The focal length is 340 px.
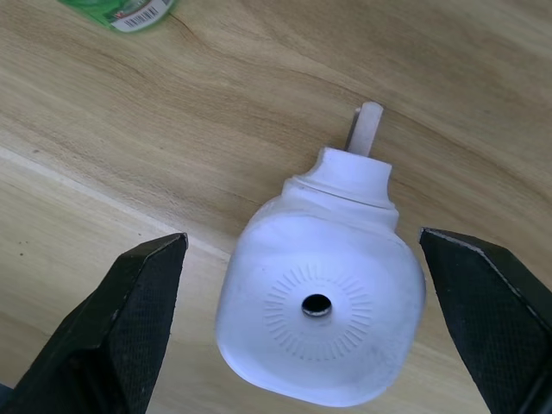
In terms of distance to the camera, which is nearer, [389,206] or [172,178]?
[389,206]

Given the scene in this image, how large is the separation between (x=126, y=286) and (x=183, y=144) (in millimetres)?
76

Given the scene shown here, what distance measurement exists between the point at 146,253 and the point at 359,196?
56 mm

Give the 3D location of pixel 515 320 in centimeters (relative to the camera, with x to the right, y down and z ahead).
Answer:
(4.5, 2.1, 6.3)

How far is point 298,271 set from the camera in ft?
0.283

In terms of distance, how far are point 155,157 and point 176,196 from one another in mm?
17

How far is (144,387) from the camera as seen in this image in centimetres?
7.2

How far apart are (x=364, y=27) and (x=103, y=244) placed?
0.436 ft

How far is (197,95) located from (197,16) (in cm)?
2.8

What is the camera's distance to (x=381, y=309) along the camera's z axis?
0.282ft

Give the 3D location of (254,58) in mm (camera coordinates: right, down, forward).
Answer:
(-8, -56, 122)

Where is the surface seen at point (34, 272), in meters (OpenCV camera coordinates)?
(-0.108, 0.027, 0.148)

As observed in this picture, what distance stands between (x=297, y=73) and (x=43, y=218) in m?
0.120

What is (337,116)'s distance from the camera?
123mm

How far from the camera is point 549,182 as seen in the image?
12.2 cm

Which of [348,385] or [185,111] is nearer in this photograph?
[348,385]

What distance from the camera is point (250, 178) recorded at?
12.9 cm

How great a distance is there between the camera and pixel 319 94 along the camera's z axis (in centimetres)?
12.2

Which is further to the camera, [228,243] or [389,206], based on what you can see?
[228,243]

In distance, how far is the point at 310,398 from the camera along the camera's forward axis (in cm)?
8.8

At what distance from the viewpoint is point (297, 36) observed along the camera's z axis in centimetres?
12.0
